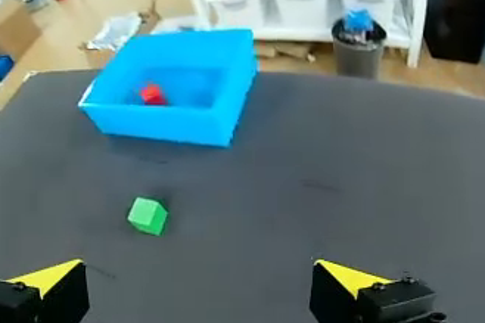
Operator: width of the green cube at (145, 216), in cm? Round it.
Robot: For the green cube at (145, 216), the width is 4 cm.
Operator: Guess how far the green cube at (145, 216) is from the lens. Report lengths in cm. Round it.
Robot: Measured from the camera, the green cube at (145, 216) is 33 cm away.
